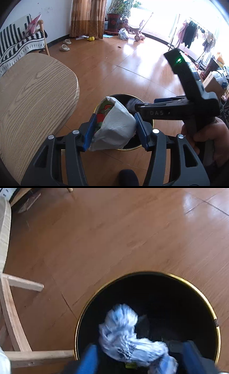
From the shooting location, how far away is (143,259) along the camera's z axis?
60.2 centimetres

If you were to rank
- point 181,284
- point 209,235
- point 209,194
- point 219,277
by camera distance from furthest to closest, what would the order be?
point 209,194
point 209,235
point 219,277
point 181,284

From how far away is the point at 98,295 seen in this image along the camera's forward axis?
11.60 inches

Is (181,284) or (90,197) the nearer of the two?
(181,284)

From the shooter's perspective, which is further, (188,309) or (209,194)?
(209,194)

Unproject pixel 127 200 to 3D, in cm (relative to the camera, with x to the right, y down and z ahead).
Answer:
(5.5, -44.2, 81.3)

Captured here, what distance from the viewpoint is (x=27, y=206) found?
1.36 meters

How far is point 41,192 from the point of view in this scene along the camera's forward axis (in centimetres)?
139.0

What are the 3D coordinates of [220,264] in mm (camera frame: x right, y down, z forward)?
(371, -70, 493)

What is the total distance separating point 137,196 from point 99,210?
0.22m

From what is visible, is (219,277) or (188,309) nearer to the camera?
(188,309)

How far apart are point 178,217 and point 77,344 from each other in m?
0.65

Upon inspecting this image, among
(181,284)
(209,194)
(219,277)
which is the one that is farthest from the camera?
(209,194)

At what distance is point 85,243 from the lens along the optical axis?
29.53 inches

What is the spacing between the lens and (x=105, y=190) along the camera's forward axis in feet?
3.09

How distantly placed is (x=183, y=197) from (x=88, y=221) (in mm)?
505

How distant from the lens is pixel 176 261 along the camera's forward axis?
555mm

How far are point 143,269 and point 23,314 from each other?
601mm

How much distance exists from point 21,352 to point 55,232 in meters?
0.72

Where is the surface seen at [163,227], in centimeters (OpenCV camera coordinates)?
(19.8, -23.2, 64.7)

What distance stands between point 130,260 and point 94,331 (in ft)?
1.20

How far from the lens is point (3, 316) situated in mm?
439

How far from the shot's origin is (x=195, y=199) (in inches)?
26.84
